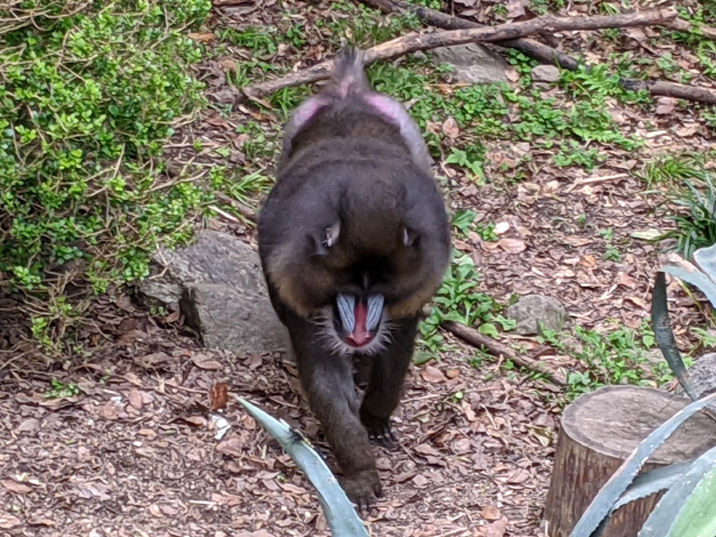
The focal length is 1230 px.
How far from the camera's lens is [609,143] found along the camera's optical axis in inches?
320

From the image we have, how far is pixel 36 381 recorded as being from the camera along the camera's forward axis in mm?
5469

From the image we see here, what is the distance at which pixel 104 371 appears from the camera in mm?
5602

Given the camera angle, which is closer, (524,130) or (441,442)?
(441,442)

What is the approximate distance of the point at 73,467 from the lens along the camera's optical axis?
197 inches

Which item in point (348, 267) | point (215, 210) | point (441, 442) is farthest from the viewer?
point (215, 210)

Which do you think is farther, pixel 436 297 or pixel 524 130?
pixel 524 130

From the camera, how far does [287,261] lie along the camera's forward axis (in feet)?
15.7

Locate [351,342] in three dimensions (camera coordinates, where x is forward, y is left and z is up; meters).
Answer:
(4.77, 0.03, -0.29)

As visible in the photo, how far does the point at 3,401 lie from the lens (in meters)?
5.31

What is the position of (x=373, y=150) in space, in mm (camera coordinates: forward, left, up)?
(5172, -65, 494)

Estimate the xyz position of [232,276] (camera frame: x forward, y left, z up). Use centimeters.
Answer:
(636, 65, -4)

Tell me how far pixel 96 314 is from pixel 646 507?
2765 millimetres

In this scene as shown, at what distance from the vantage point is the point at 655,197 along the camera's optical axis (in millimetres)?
7656

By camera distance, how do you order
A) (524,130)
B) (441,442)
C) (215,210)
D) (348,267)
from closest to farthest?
(348,267) → (441,442) → (215,210) → (524,130)

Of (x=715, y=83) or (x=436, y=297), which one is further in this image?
(x=715, y=83)

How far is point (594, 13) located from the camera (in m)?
9.30

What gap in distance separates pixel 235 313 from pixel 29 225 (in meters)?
1.39

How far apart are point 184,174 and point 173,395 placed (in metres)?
1.02

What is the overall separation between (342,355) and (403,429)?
71 centimetres

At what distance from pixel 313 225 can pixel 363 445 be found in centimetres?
104

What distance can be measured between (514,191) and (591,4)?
95.2 inches

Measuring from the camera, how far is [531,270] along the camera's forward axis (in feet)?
23.0
